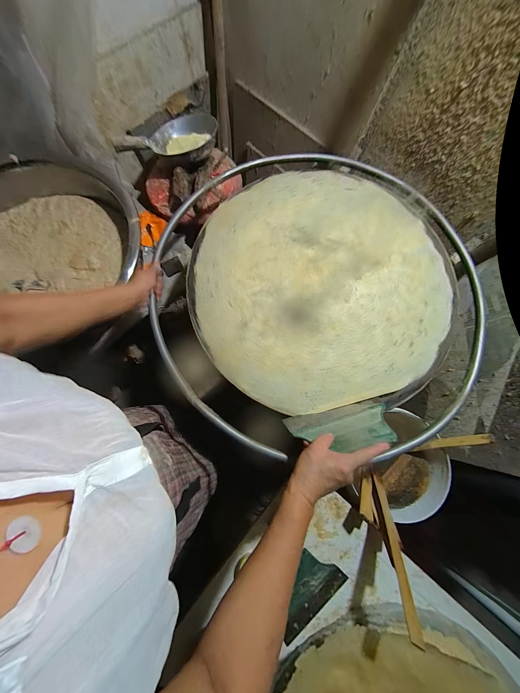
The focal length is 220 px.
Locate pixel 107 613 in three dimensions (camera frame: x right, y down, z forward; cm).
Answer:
(-10.8, 18.8, 15.8)

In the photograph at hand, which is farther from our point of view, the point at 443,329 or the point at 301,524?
the point at 443,329

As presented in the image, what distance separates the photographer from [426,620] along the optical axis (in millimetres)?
536

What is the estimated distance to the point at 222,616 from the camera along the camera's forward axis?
0.848 ft

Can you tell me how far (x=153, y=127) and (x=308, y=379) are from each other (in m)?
1.04

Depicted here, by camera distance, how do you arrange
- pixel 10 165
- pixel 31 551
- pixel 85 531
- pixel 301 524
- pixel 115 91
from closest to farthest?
1. pixel 31 551
2. pixel 85 531
3. pixel 301 524
4. pixel 10 165
5. pixel 115 91

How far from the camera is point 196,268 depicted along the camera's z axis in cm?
52.8

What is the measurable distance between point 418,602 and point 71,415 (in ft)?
2.88

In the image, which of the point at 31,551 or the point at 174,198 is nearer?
the point at 31,551

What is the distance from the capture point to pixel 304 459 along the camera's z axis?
0.35 m

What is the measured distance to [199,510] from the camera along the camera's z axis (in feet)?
2.06

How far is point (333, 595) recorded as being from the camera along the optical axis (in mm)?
550

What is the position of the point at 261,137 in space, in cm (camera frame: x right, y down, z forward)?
(0.6, -92.4, 99.1)

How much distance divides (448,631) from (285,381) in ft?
2.33

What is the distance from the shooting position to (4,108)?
0.59m

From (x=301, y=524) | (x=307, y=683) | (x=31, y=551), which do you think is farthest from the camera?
(x=307, y=683)

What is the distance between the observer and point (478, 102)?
0.52 meters

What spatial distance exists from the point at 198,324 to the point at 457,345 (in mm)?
832

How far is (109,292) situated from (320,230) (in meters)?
0.50

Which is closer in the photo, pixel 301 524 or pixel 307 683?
pixel 301 524

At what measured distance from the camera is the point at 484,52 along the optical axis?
1.553 ft

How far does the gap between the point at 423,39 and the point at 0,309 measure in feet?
3.20

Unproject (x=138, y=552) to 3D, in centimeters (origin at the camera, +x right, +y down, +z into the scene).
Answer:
(-10.4, 17.7, 19.2)
